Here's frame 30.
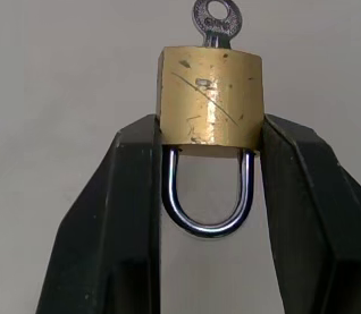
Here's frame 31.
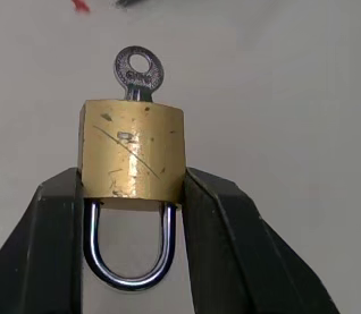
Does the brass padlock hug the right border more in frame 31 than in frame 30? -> no
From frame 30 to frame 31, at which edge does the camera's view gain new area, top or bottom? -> top
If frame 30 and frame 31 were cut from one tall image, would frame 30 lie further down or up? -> down
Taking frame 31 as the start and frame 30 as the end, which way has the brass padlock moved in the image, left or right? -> right
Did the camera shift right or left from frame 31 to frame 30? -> left
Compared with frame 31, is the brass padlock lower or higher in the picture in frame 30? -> higher
